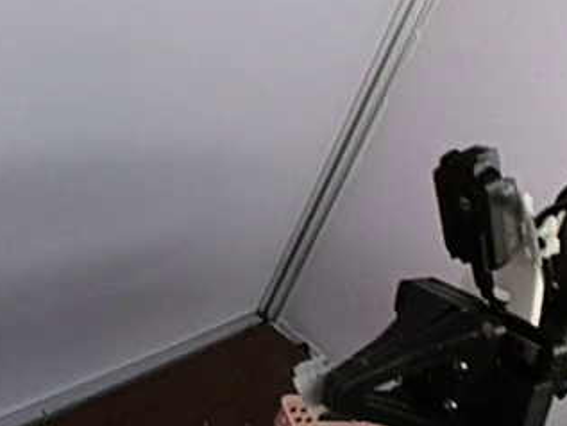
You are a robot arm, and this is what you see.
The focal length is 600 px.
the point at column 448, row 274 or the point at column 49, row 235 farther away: point at column 448, row 274
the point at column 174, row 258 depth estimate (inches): 28.3
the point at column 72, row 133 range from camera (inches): 19.1
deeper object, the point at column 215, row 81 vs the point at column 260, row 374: point at column 260, row 374
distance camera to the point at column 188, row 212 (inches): 27.1
